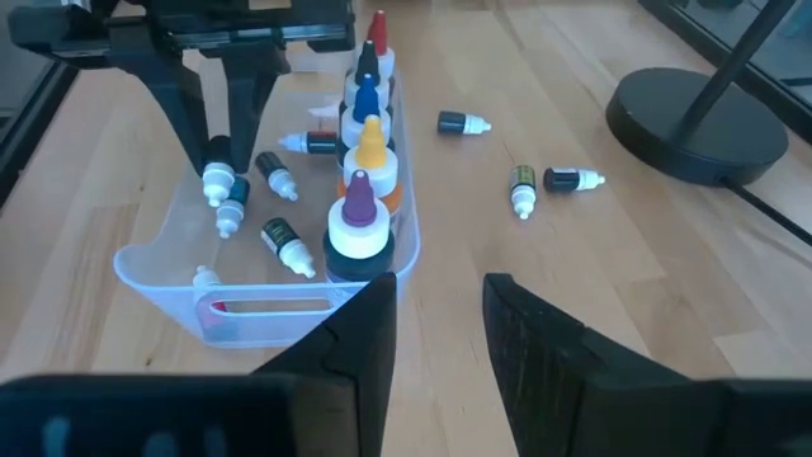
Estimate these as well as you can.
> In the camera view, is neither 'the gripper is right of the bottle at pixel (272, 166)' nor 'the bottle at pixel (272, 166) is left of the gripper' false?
yes
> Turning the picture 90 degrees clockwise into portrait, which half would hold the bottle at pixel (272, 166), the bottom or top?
top
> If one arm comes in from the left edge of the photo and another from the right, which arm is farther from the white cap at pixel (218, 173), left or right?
right
